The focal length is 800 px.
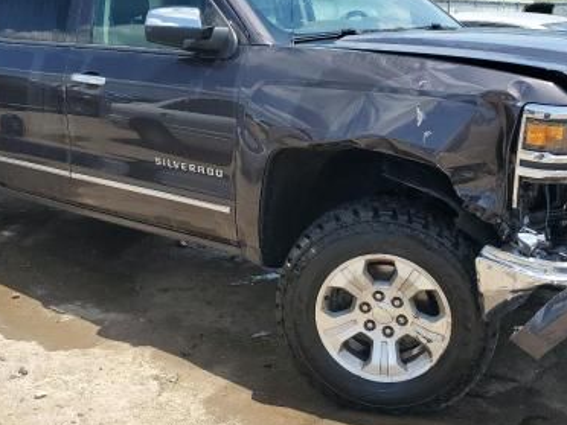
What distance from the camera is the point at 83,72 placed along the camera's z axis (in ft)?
13.3

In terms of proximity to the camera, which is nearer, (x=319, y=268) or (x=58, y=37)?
(x=319, y=268)

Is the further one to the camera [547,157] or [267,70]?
[267,70]

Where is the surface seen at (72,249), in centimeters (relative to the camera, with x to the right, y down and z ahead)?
(-148, 25, 566)

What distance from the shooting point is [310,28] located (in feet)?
11.9

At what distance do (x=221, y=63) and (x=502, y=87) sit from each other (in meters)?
1.31

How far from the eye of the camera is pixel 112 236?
5.88 m

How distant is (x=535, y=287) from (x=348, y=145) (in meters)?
0.89

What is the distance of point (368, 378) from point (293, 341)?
1.14ft

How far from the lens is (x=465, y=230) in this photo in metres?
3.03

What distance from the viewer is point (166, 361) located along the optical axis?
391 cm

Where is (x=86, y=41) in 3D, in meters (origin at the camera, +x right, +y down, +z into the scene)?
(-1.03, -0.89, 4.14)

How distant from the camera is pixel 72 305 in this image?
464cm

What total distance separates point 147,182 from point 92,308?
42.0 inches

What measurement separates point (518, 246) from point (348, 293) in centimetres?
77

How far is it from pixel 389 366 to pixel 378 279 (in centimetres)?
35

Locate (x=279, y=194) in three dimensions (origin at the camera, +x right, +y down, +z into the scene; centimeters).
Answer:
(-2, -8, 347)

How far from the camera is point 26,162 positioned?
455 centimetres

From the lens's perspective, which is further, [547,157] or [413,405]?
[413,405]

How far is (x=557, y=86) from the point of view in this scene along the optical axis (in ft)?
8.86

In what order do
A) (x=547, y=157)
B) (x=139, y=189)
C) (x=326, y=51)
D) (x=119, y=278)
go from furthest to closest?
(x=119, y=278)
(x=139, y=189)
(x=326, y=51)
(x=547, y=157)

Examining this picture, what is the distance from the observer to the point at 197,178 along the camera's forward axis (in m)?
3.66

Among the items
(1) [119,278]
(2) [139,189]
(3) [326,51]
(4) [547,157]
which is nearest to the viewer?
(4) [547,157]
